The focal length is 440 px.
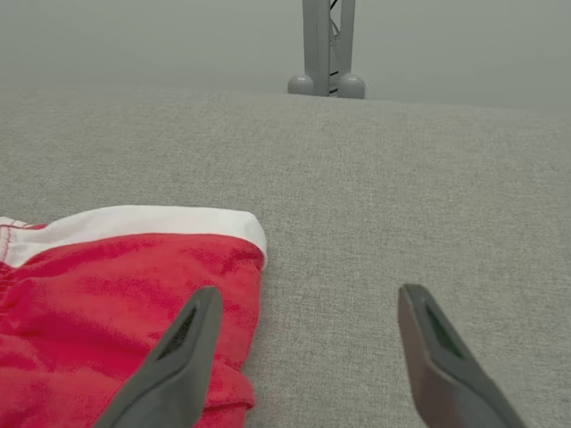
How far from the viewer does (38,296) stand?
168 mm

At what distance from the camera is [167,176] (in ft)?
0.92

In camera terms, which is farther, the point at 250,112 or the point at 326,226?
the point at 250,112

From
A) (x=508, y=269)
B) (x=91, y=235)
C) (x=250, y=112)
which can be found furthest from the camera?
(x=250, y=112)

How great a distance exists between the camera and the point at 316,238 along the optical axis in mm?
240

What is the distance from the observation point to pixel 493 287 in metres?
0.21

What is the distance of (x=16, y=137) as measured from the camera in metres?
0.32

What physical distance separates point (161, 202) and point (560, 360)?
21.9 cm

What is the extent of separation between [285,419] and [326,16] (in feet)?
1.76

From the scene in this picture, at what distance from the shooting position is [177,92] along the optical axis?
1.262 ft

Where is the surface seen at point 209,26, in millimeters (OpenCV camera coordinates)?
(-103, -256, 616)

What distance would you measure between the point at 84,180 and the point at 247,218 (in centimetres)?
13.2

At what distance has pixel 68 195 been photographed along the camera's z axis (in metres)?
0.27

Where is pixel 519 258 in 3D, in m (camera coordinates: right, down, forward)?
(0.124, 0.024, 0.229)

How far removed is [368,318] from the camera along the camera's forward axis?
0.20 meters

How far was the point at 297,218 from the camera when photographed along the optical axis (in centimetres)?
25.3

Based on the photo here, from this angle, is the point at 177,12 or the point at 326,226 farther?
the point at 177,12

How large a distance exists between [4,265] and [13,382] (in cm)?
6.2

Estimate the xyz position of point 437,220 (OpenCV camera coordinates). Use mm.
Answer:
(87, 4, 251)

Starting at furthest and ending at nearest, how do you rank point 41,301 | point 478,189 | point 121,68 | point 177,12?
point 121,68, point 177,12, point 478,189, point 41,301

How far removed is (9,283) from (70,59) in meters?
0.62

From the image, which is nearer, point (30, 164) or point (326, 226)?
point (326, 226)
